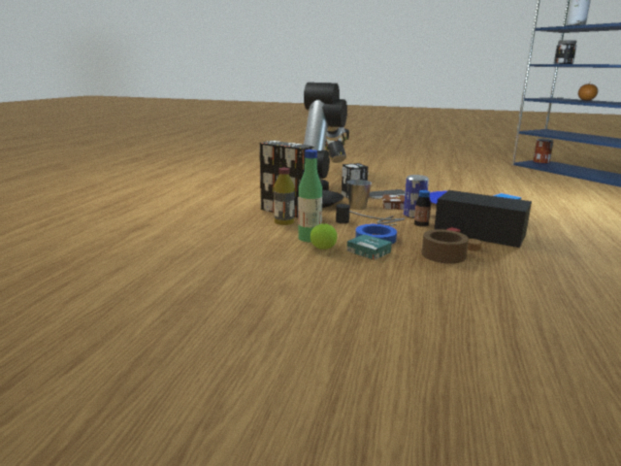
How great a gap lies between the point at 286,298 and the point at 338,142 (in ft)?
3.829

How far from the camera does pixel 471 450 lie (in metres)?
0.571

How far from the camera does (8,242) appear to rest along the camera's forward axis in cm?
120.1

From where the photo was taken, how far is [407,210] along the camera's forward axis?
4.760ft

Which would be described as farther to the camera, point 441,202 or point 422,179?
point 422,179

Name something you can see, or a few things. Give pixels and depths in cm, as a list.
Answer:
- bottle (422, 209): 135.8 cm
- box (484, 216): 124.7 cm

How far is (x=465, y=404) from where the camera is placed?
2.133 ft

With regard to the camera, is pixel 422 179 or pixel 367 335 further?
pixel 422 179

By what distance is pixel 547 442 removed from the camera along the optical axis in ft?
1.925

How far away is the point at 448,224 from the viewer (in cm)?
130.1

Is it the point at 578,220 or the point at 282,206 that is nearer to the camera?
the point at 282,206

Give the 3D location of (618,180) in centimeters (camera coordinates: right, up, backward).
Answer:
(125.9, 21.6, -196.0)

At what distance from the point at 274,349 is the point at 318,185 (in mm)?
538

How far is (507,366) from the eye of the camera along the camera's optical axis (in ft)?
2.411

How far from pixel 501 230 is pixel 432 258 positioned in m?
0.239

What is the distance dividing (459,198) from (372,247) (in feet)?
1.092

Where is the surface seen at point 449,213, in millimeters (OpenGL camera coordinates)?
(375, 54, -1290)

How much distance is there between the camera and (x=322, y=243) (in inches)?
45.65
